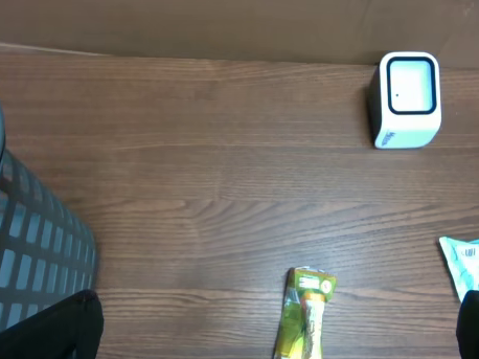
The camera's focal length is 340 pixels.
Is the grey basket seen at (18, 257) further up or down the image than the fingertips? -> up
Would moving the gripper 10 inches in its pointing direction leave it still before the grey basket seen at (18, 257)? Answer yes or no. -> no
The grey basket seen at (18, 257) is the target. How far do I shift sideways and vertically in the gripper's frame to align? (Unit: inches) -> 7.8 inches to the left and 3.5 inches down
